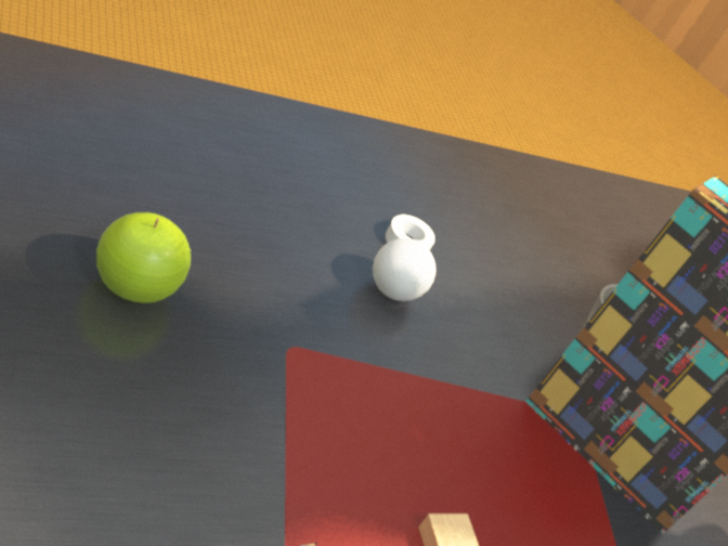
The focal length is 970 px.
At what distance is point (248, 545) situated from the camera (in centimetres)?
76.2

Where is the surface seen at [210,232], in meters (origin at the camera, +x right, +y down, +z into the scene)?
(-0.158, -0.042, 1.009)

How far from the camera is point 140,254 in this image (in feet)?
2.78

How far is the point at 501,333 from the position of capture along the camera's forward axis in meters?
1.08

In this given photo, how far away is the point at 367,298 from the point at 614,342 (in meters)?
0.26

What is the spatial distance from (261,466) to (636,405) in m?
0.37

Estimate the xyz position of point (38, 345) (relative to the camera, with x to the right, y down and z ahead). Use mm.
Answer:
(-272, 60, 820)

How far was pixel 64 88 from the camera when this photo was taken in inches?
42.68

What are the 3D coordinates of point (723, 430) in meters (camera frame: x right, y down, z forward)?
(0.327, 0.144, 0.881)

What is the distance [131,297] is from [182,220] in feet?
0.52

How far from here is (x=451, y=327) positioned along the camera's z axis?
3.457 ft

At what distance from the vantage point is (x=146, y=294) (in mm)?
864

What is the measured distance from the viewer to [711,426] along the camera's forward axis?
0.89m

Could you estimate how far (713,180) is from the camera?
2.821 feet

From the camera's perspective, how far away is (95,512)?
2.398 feet

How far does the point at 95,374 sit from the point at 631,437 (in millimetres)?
507
